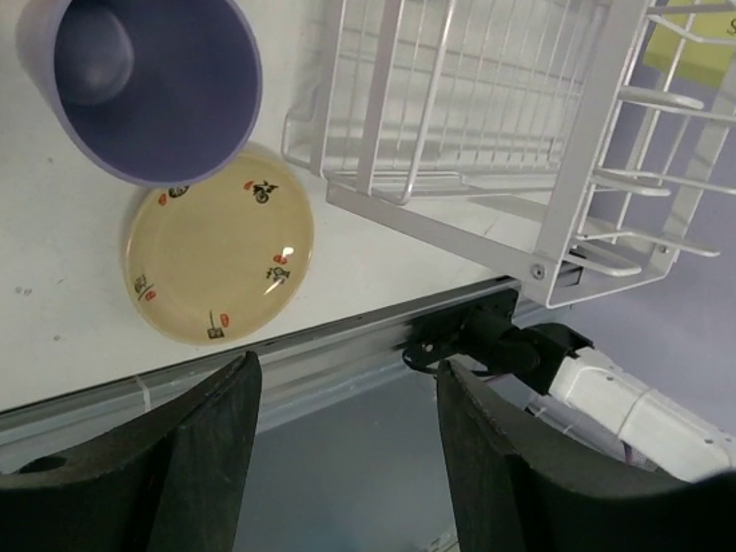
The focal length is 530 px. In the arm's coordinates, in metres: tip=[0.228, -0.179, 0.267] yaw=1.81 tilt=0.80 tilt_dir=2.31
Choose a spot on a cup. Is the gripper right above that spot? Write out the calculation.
Cup: at (143, 66)
Spot straight below the gripper: (78, 169)
Offset right in the picture ≈ 0.046 m
Offset up in the picture ≈ 0.057 m
Picture right, in the arm's axes = (cos(yaw), sin(yaw)) = (cos(1.81), sin(1.81)) = (-0.237, 0.972)
Picture up, in the arm's axes = (-sin(yaw), cos(yaw)) = (-0.972, -0.237)
Move = offset right * picture right + offset up * picture up = 0.046 * (-0.237, 0.972) + 0.057 * (-0.972, -0.237) = (-0.066, 0.031) m
Goal = tip + move = (0.228, -0.179) + (-0.066, 0.031) = (0.162, -0.148) m
Distance to move = sqrt((-0.066)^2 + 0.031^2) = 0.073 m
Lined up (within 0.02 m)? 0.073 >= 0.02, so no
